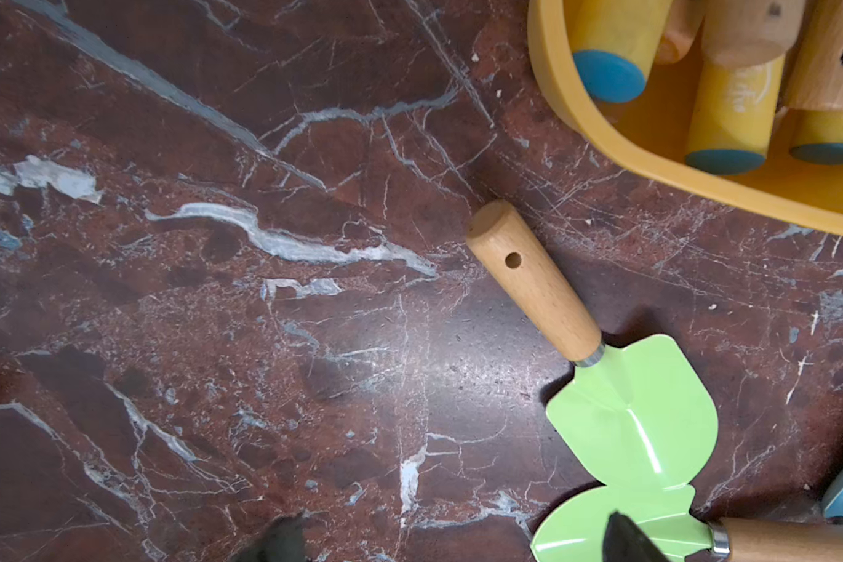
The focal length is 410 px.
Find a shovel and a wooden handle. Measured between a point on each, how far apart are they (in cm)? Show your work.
Shovel: at (632, 414), depth ≈ 21.5 cm
Wooden handle: at (504, 245), depth ≈ 15.4 cm
Gap in the image plane ≈ 10.5 cm
Depth gap = 21.5 - 15.4 = 6.1 cm
Total distance = √(gap in the image plane² + depth gap²) = √(10.5² + 6.1²) = 12.1 cm
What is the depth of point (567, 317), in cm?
17.7
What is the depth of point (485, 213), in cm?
16.1
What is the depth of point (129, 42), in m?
0.158
